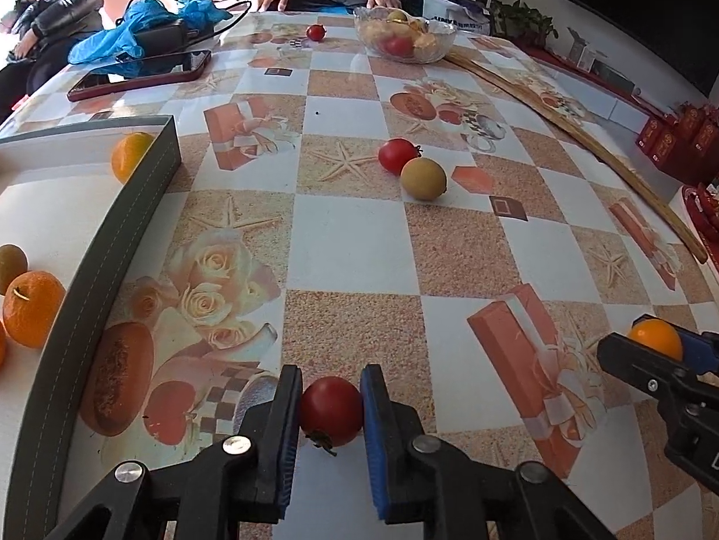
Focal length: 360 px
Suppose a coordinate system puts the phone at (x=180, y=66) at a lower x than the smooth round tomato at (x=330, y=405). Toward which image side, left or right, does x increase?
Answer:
right
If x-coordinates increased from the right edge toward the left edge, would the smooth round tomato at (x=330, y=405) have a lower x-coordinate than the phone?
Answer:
yes
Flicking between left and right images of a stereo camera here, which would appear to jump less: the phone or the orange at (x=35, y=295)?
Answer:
the phone
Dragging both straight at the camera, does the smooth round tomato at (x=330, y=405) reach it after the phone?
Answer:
no
